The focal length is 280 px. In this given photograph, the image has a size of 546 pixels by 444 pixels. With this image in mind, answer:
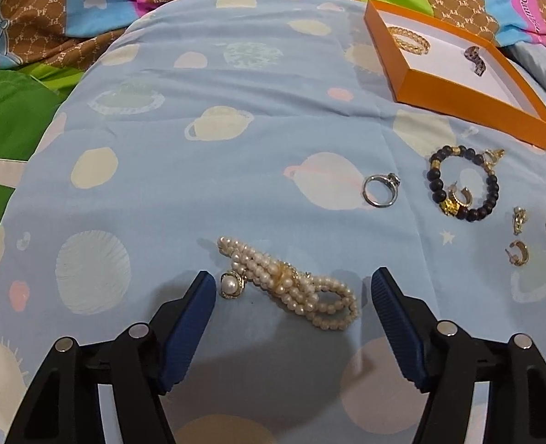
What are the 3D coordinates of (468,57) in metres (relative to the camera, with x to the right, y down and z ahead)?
(0.265, -0.221, 0.268)

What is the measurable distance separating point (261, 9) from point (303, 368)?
1.149ft

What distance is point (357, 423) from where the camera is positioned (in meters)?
0.10

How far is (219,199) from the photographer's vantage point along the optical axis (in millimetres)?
148

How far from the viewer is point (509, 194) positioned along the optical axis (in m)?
0.16

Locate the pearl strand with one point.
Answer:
[292,286]

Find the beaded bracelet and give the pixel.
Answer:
(464, 187)

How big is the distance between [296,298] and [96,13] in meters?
0.55

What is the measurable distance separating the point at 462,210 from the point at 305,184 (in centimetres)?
9.9

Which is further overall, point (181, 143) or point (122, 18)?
point (122, 18)

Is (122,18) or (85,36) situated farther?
(122,18)

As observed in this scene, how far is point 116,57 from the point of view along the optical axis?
8.42 inches

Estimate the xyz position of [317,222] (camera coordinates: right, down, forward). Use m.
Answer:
(0.023, 0.000, 0.144)

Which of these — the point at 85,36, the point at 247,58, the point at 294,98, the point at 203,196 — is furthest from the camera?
the point at 85,36

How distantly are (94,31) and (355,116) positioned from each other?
0.47 m

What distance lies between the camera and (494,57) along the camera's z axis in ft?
0.85

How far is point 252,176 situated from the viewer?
0.15 meters

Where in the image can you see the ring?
(378, 190)

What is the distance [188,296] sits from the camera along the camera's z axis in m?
0.10

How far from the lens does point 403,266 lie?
0.13 metres
